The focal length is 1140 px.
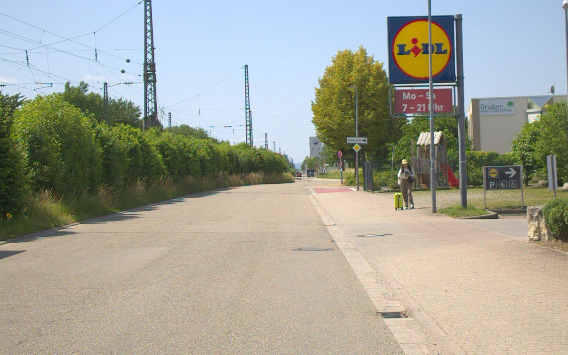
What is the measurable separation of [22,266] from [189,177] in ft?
159

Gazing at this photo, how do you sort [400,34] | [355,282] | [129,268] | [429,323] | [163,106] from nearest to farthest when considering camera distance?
[429,323]
[355,282]
[129,268]
[400,34]
[163,106]

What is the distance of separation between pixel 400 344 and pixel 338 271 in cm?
755

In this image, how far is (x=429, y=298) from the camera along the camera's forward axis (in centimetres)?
1354

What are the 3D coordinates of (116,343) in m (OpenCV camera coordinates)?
(-1.53, 1.51, 10.37)

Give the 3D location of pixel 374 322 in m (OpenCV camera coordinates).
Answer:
(0.95, 1.51, 11.96)

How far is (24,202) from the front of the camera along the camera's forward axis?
27041mm

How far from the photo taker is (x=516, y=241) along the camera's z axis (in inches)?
862

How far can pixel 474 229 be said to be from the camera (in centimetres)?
2629

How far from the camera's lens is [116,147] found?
4217 centimetres

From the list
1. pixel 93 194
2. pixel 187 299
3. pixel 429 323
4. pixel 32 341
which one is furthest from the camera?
pixel 93 194

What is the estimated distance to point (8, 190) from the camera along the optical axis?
2584 cm

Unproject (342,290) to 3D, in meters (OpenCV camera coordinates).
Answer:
(0.77, 1.48, 14.94)

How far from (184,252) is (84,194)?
13.9m

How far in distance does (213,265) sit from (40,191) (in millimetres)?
13770

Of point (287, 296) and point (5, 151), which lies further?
point (5, 151)

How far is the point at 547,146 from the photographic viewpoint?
44348mm

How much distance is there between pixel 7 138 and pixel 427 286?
588 inches

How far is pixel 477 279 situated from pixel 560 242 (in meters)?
4.61

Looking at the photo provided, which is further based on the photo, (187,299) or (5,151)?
(5,151)

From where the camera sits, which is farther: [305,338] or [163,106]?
[163,106]

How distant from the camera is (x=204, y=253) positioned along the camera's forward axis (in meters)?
21.6

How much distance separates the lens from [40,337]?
10.8 meters
